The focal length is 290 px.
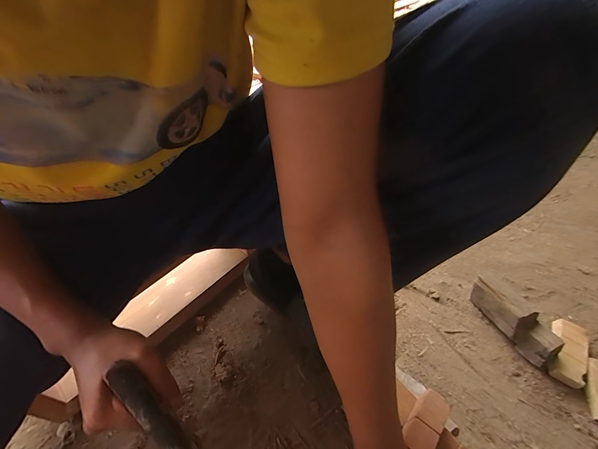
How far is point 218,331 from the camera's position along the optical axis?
51.3cm

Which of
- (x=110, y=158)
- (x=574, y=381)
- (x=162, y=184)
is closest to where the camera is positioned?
(x=110, y=158)

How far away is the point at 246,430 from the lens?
42.3 cm

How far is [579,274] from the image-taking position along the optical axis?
583 mm

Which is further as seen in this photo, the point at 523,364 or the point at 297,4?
the point at 523,364

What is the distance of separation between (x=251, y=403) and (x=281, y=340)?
4.10 inches

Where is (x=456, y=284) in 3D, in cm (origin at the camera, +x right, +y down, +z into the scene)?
(31.5, 12.1, 57.4)

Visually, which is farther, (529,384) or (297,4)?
(529,384)

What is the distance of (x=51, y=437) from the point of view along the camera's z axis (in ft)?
1.369

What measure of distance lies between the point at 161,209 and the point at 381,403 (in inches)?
13.45

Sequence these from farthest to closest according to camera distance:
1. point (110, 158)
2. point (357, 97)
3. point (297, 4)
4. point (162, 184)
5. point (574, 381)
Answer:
point (574, 381)
point (162, 184)
point (110, 158)
point (357, 97)
point (297, 4)

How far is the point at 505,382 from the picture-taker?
1.495ft

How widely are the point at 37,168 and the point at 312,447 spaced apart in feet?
1.500

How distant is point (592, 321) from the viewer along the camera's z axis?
52.2 centimetres

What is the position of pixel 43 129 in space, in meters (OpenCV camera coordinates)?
(-0.150, -0.056, 0.169)

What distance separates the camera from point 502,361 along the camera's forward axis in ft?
1.571

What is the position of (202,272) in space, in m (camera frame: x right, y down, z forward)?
(-0.196, 0.097, 0.581)

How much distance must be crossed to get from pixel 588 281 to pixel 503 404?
13.13 inches

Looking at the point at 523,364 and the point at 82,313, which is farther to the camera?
the point at 523,364

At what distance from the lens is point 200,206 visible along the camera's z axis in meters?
0.395

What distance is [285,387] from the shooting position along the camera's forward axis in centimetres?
45.6

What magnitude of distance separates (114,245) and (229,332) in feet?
0.812

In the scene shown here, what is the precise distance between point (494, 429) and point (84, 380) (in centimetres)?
52.8
